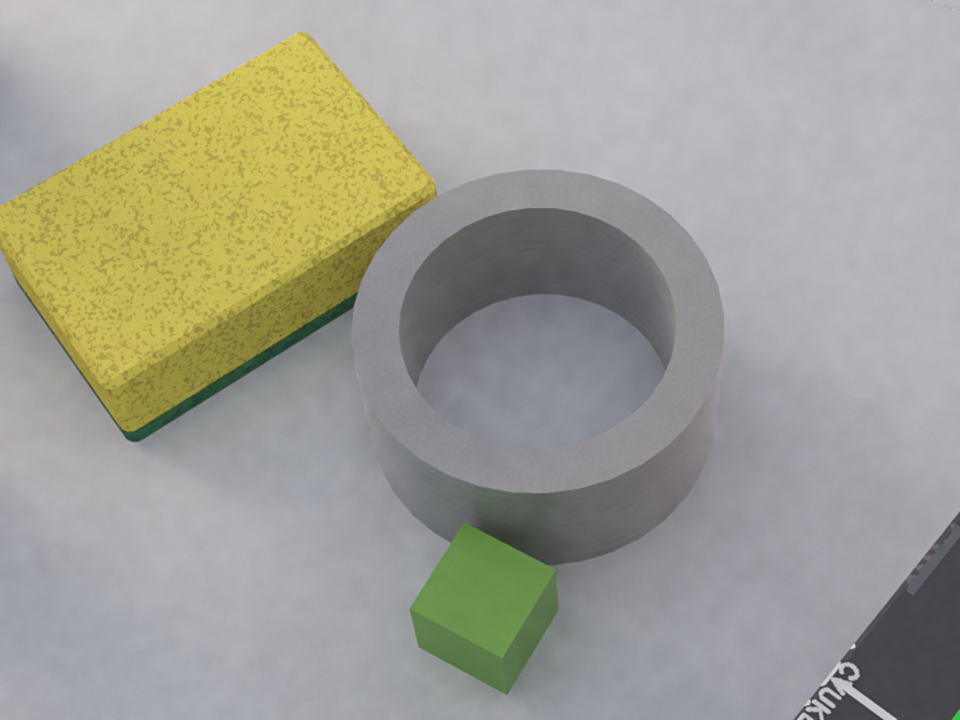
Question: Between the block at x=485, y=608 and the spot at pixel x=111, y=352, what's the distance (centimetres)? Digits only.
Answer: 13.0

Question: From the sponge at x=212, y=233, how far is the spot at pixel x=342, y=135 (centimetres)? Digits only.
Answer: 5.0

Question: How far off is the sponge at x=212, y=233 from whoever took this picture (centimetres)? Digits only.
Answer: 59.6

